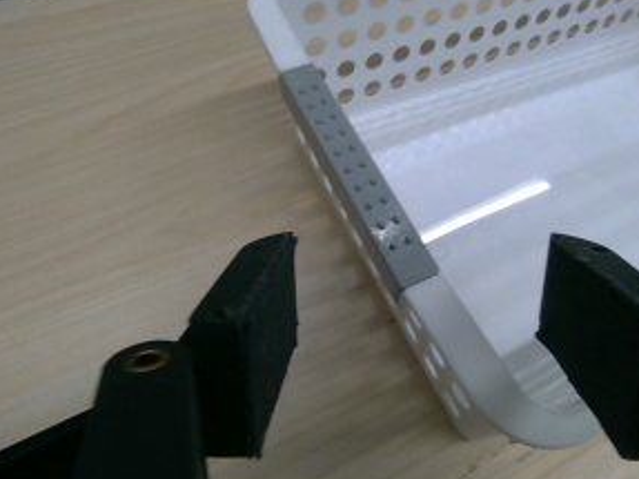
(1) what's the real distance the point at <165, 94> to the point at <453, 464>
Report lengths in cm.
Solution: 21cm
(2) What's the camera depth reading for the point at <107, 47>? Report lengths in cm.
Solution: 27cm
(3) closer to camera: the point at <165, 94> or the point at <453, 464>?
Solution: The point at <453, 464>
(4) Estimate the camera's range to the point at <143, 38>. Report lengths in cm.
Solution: 27cm
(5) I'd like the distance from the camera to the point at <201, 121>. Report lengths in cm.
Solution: 24cm
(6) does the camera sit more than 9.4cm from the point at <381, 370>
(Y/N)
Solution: Y
